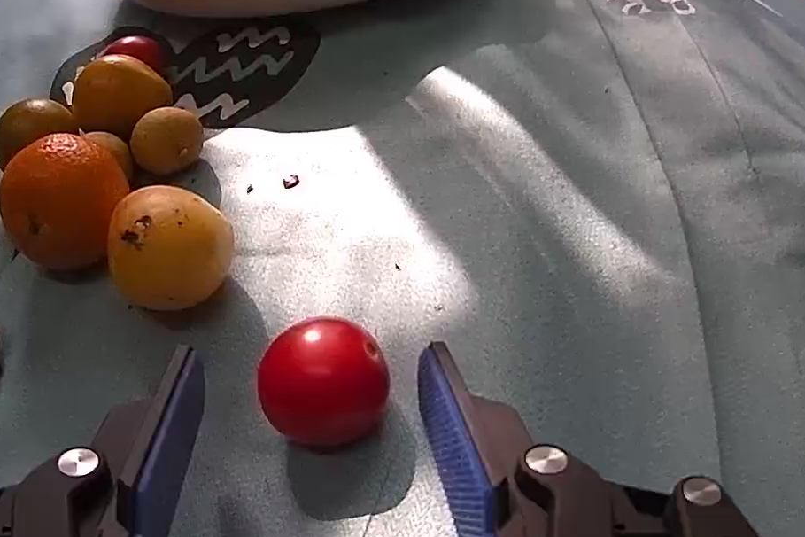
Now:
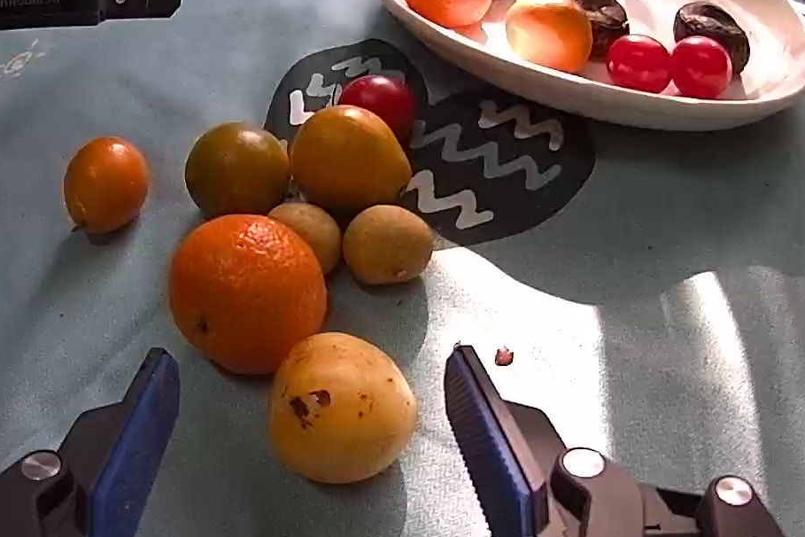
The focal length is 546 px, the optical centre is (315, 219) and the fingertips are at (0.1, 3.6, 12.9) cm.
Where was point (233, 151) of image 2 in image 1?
[26, 117]
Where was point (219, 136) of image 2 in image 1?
[12, 111]
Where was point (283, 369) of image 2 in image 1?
[110, 228]
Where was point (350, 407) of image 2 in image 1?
[170, 220]
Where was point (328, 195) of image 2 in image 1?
[110, 124]
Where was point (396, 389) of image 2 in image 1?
[203, 204]
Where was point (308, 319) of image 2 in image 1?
[119, 193]
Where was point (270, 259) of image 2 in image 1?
[76, 158]
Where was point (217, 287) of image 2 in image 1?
[38, 192]
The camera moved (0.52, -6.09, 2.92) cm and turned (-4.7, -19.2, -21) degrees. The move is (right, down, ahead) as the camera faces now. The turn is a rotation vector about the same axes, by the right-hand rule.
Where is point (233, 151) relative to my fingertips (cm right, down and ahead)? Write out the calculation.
Match in image 1: (26, 117)
Lens distortion: too large to triangulate
Depth by eye ≈ 18.5 cm
Right of the camera = (x - centre x) · depth / focal length = (233 - 315) · 18.5 / 546 = -2.8 cm
Down from the camera = (y - centre y) · depth / focal length = (151 - 219) · 18.5 / 546 = -2.3 cm
From the fingertips = (right, down, depth) - fingertips = (-2.8, -2.3, 18.5) - (0.1, 3.6, 12.9) = (-2.9, -5.9, 5.6) cm
Between the fingers? no
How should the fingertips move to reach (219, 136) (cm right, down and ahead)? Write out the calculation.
Match in image 1: (12, 111)
Lens distortion: too large to triangulate
Depth by eye ≈ 19.0 cm
Right of the camera = (x - centre x) · depth / focal length = (219 - 315) · 19.0 / 546 = -3.3 cm
Down from the camera = (y - centre y) · depth / focal length = (136 - 219) · 19.0 / 546 = -2.9 cm
From the fingertips = (right, down, depth) - fingertips = (-3.3, -2.9, 19.0) - (0.1, 3.6, 12.9) = (-3.4, -6.5, 6.1) cm
Between the fingers? no
